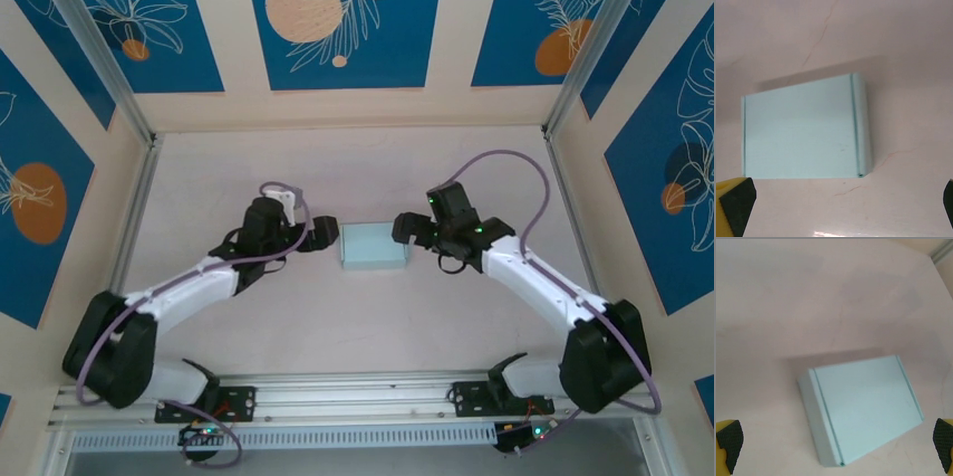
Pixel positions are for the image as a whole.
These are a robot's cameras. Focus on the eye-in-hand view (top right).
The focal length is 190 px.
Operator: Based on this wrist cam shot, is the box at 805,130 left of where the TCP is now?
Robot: Yes
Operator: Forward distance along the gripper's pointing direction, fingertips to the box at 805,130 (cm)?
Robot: Roughly 11 centimeters ahead of the tips.
